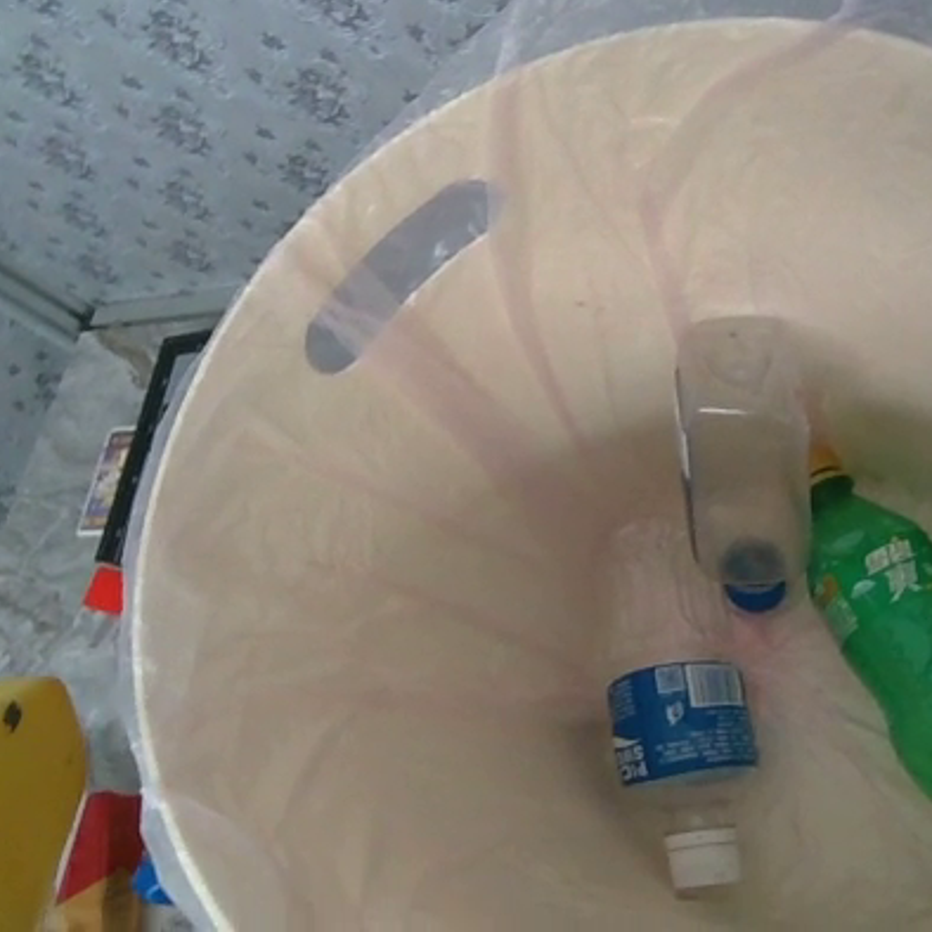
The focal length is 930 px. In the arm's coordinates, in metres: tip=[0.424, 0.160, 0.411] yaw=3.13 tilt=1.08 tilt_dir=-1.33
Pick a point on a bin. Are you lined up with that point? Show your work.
Bin: at (722, 117)
Going straight down, the gripper lands at: (920, 902)
Gap right in the image: about 0.014 m (as if seen from straight overhead; perspective puts the point's pixel left of the landing spot)
Gap up in the image: about 0.199 m
Image right, in the arm's axes = (cos(yaw), sin(yaw)) = (cos(3.13), sin(3.13)) = (-1.000, 0.012)
Image up, in the arm's axes = (-sin(yaw), cos(yaw)) = (-0.012, -1.000)
Move = gap right * image right + gap up * image up = 0.014 * (-1.000, 0.012) + 0.199 * (-0.012, -1.000) = (-0.016, -0.199) m
New position = tip + move = (0.424, 0.160) + (-0.016, -0.199) = (0.408, -0.039) m
Length of the move = sqrt((-0.016)^2 + (-0.199)^2) = 0.200 m
Lined up (within 0.02 m)? 0.200 >= 0.02, so no
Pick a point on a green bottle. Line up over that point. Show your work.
Green bottle: at (902, 613)
Going straight down, the gripper lands at: (920, 902)
Gap right in the image: about 0.021 m
Gap up in the image: about 0.102 m
Image right, in the arm's axes = (cos(yaw), sin(yaw)) = (cos(3.13), sin(3.13)) = (-1.000, 0.012)
Image up, in the arm's axes = (-sin(yaw), cos(yaw)) = (-0.012, -1.000)
Move = gap right * image right + gap up * image up = 0.021 * (-1.000, 0.012) + 0.102 * (-0.012, -1.000) = (-0.022, -0.102) m
New position = tip + move = (0.424, 0.160) + (-0.022, -0.102) = (0.402, 0.058) m
Length of the move = sqrt((-0.022)^2 + (-0.102)^2) = 0.104 m
Lined up before the move (within 0.02 m)? 0.104 >= 0.02, so no
